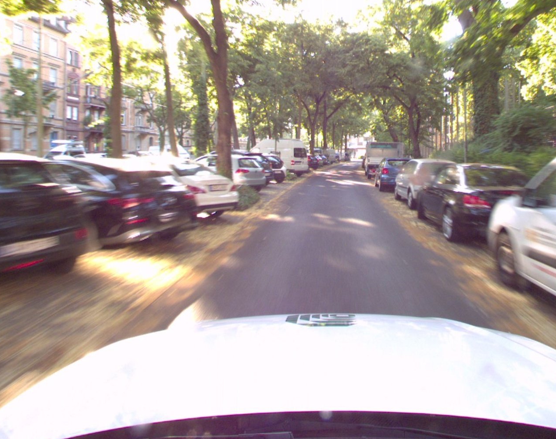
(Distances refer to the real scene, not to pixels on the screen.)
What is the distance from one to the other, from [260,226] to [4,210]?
5516 millimetres

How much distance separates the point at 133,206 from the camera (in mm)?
6476

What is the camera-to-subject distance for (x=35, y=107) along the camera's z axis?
2851cm

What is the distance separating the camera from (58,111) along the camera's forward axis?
51585 mm

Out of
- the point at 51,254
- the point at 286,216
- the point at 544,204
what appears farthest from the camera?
the point at 286,216

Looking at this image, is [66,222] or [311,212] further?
[311,212]

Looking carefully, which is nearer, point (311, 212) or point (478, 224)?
point (478, 224)

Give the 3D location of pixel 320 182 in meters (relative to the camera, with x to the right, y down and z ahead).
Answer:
(2.51, -2.12, 23.74)

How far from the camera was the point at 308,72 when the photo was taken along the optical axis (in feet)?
109

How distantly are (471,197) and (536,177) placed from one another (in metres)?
2.38

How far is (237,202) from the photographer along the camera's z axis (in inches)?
403

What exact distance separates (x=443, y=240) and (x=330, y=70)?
83.5 ft

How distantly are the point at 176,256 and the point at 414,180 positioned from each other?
7.43m

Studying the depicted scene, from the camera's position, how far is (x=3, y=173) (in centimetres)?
493

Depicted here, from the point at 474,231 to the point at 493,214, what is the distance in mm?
1674

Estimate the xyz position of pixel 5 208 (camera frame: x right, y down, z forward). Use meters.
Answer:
(-2.77, -0.14, 4.68)

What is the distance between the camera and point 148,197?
676 cm

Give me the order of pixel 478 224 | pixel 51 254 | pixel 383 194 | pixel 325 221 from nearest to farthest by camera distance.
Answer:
1. pixel 51 254
2. pixel 478 224
3. pixel 325 221
4. pixel 383 194

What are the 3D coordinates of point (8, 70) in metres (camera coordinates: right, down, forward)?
(-26.94, -14.99, 43.60)

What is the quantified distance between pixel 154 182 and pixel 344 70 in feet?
83.7

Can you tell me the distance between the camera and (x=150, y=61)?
1713 cm

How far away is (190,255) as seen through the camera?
7040mm

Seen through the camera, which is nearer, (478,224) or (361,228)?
(478,224)
